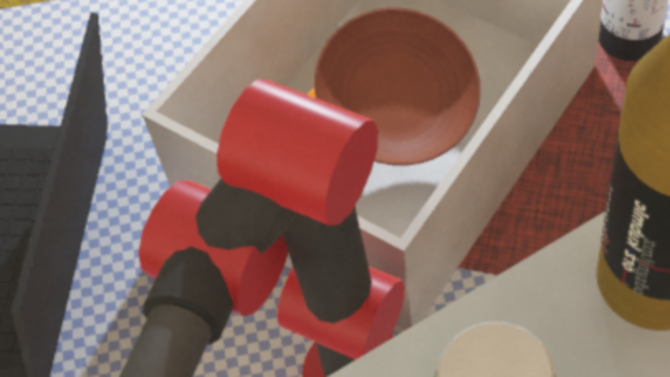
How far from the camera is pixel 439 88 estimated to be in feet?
4.434

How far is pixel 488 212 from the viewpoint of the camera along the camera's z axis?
4.328 feet

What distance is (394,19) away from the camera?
4.416 feet

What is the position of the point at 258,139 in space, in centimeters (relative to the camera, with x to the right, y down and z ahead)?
(-5.1, -3.3, 85.7)

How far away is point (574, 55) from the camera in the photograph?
133.9cm

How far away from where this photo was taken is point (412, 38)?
4.446ft

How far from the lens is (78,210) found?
132.0 centimetres

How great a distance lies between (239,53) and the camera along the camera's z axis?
1.329 metres

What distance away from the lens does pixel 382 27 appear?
1.349 meters

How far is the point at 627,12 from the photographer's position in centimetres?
136.4

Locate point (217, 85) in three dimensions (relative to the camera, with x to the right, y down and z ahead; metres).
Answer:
(-0.121, -0.107, 1.321)

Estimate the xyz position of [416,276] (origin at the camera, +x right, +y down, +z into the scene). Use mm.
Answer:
(77, 85, 1198)
